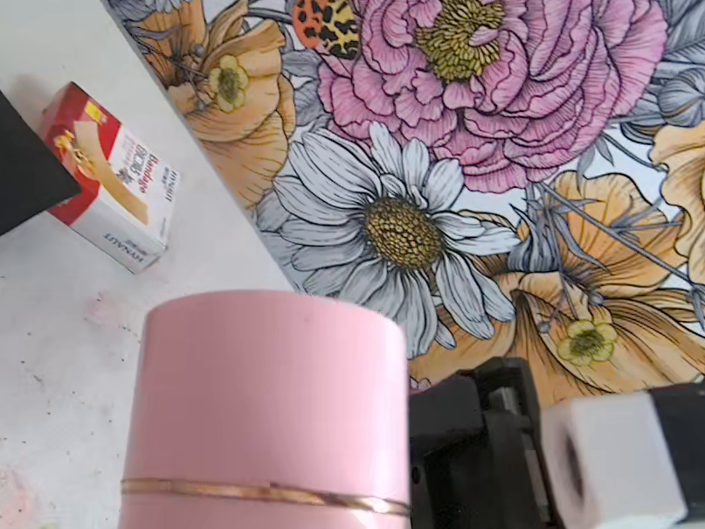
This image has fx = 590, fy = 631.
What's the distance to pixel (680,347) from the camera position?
29.9 inches

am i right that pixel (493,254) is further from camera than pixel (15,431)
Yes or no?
yes

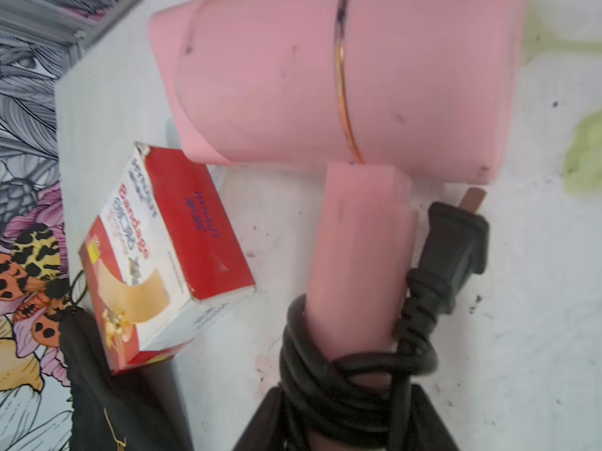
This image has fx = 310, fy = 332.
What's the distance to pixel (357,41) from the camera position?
3.1 inches

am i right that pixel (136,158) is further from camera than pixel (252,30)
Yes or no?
yes

